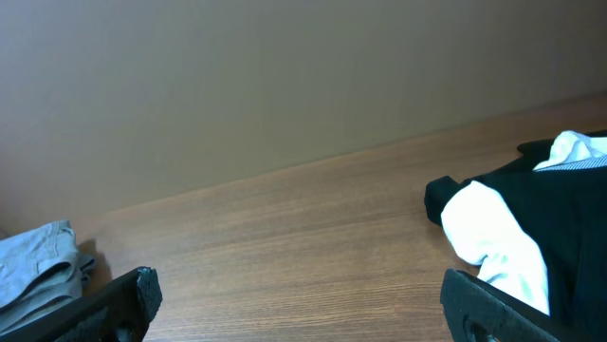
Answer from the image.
Give me the depth of the white garment at [491, 243]. Use mm.
It's 283 mm away.
side-to-side offset of the black garment at [555, 199] from fingertips
Use mm.
It's 266 mm to the right.
how much further does the gripper need to advance to be level with the black garment at [555, 199]
Use mm.
It's 208 mm.
How far to the left or right of where the gripper is pointing is the white garment at [491, 243]? Use mm.
Roughly 176 mm to the right for the white garment at [491, 243].
